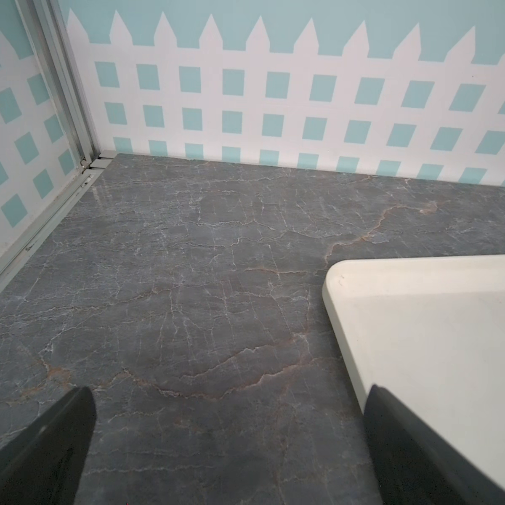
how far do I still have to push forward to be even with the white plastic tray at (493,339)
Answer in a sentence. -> Projected onto the approach axis, the distance from the fingertips to the white plastic tray at (493,339) comes to 4.0 in.
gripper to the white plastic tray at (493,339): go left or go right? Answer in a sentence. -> To grasp the white plastic tray at (493,339), the jaws have to slide right.
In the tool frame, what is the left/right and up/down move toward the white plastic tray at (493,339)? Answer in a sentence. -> The gripper should go 8.1 in to the right and 2.8 in down.
